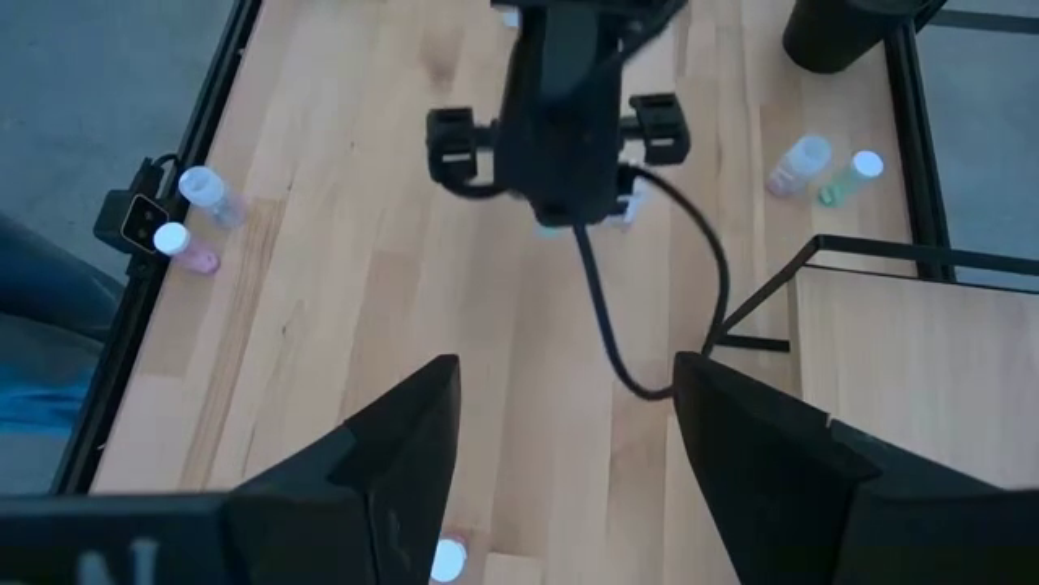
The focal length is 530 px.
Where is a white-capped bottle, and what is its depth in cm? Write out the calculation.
Pixel: (203, 187)
Edges: (186, 171), (240, 225)
Apparent size = sqrt((240 - 186)^2 + (225 - 171)^2) = 76 px
True size ≈ 6.8 cm
Distance = focal length * true size / apparent size = 530 * 6.8 / 76 = 47.4 cm
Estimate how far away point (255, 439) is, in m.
0.442
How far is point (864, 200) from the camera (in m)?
0.532
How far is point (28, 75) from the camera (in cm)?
154.1
